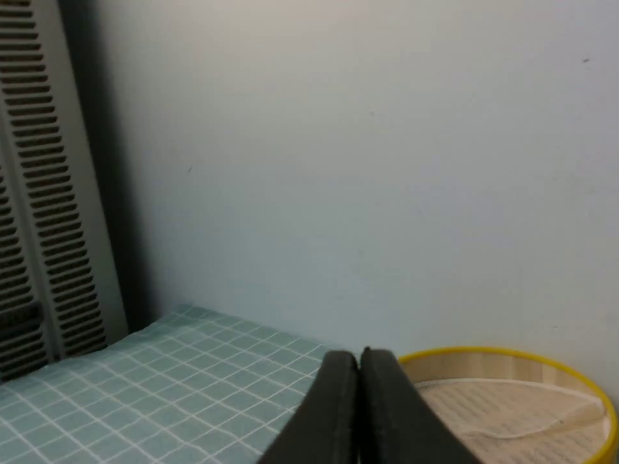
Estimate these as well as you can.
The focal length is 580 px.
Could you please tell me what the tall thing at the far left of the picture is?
It looks like a tall, slatted panel, similar to a louvred door or shutter.

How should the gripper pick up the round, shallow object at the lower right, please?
Grip its raised rim gently and keep it level.

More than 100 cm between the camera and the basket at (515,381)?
no

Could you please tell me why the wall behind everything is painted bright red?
It's actually a plain, pale grey wall.

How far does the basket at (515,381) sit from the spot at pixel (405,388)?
62.3 cm

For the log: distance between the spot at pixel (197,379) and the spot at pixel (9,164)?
46.9 cm

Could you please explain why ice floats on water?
Ice floats because water expands as it freezes, making ice less dense than liquid water.

